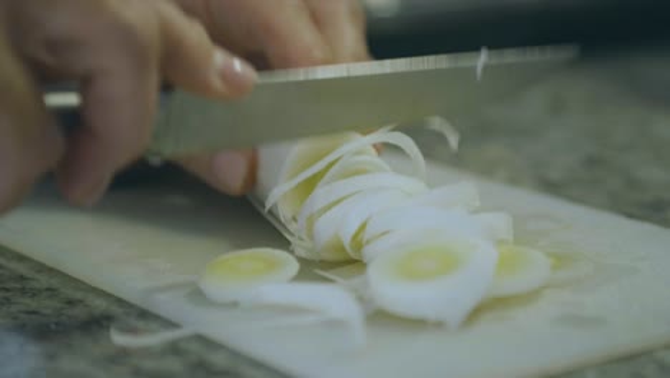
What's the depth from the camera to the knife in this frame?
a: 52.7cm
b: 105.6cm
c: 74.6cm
c
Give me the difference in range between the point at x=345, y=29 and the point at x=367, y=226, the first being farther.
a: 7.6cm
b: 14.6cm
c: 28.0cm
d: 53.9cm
b
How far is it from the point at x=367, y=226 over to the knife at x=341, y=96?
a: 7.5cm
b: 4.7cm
a
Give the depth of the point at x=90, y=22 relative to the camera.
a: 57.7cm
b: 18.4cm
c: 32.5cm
a
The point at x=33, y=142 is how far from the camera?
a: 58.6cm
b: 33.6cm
a
